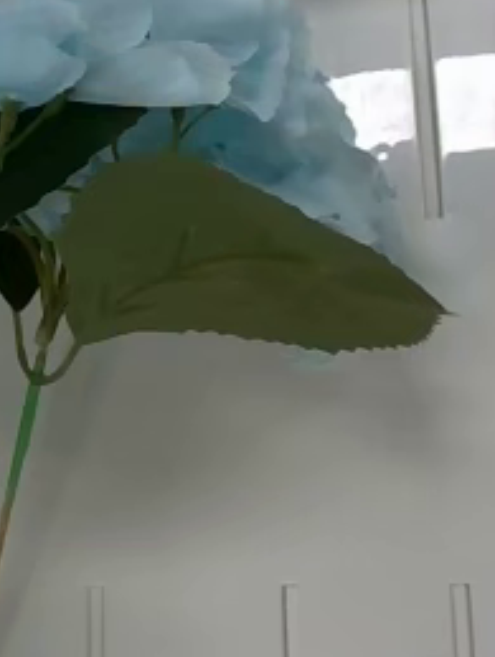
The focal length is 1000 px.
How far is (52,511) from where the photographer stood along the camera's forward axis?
0.308m

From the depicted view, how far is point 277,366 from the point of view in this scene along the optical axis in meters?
0.298

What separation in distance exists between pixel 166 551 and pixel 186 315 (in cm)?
8.6

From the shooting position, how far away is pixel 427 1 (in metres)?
0.307

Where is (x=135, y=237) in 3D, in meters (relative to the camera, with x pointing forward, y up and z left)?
(0.235, 0.022, 0.027)

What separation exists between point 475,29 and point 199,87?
125mm

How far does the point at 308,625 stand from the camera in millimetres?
283

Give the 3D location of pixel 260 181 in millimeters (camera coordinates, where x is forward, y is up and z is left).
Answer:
(261, 39, -3)

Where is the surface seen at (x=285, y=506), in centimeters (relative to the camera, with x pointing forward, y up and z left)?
(29.0, -5.2, -1.1)

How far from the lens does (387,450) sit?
11.25 inches

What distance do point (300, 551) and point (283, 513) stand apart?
12mm

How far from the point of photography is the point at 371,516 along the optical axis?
0.284 m

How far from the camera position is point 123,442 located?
306mm

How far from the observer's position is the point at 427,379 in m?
0.286

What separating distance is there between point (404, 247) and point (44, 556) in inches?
5.69

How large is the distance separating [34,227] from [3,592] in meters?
0.126

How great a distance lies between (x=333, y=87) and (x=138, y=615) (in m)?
0.171

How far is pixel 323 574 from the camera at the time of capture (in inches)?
11.19
